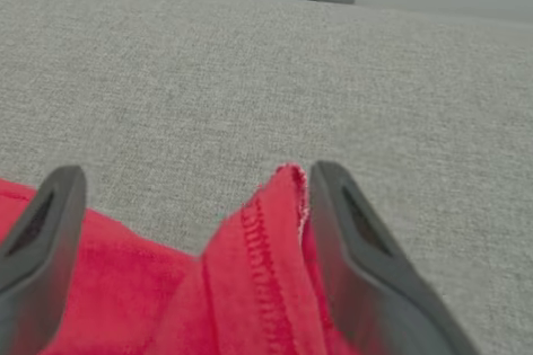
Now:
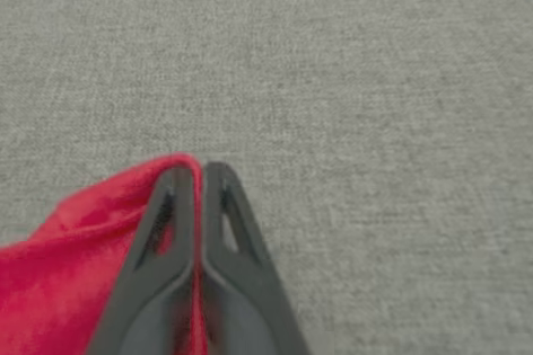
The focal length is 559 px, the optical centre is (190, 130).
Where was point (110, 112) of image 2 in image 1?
[396, 116]
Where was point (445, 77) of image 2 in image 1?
out of view
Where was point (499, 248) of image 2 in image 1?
out of view
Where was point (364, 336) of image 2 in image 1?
out of view
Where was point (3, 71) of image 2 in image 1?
[314, 79]
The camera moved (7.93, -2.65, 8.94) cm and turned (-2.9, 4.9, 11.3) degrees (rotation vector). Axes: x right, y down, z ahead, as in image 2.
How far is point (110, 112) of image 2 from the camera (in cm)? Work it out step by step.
Match in image 1: (396, 116)
Lens distortion: small
Corrected for the turn = (396, 116) rotated by (2.9, -4.9, -11.3) degrees = (335, 54)
Parallax in x = 335 - 110 = 225 px
Pixels from centre = 335 - 190 = 145 px
Depth = (focal length · move right - pixels from centre · move ahead) / parallax = (559 · 7.93 - 145 · 8.94) / 225 = (4432.87 - 1296.3) / 225 = 3136.57 / 225 = 13.9 cm
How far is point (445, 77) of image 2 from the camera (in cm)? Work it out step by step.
Match in image 1: out of view, so can't triangulate
Estimated depth ≈ 13.6 cm
